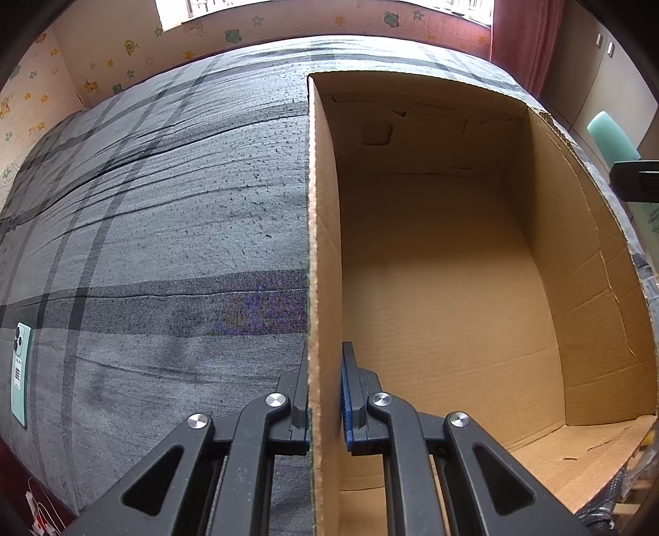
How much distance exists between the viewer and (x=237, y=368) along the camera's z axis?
0.17 metres

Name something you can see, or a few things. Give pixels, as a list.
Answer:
- mint-green phone (21, 371)

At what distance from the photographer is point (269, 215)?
0.752ft

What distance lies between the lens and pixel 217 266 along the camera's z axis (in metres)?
0.21

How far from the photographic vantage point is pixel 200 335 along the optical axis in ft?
0.60

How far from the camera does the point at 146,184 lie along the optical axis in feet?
0.89

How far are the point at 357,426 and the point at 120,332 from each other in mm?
236

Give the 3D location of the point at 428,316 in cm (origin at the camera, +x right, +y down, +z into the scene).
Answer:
(7.9, 2.4, 18.1)

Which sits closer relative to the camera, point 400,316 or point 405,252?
point 400,316

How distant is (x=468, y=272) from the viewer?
19.3cm

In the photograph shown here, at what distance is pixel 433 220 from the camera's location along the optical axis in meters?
0.22

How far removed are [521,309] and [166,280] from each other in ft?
1.07

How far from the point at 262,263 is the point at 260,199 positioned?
0.08 metres

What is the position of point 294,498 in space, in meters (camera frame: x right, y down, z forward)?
(-0.021, 0.146, 0.127)

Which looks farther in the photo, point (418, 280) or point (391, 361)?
point (418, 280)

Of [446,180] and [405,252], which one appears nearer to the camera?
[405,252]

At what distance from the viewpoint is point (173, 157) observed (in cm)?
29.5

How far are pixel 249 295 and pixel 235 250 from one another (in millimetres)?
48
